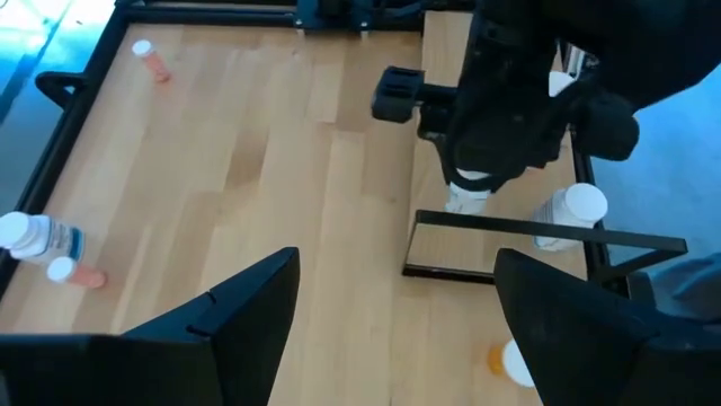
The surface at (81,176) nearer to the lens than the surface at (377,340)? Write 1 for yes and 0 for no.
0
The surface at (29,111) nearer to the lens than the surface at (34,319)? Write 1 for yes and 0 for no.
0
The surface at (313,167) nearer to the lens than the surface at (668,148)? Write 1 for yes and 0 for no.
1
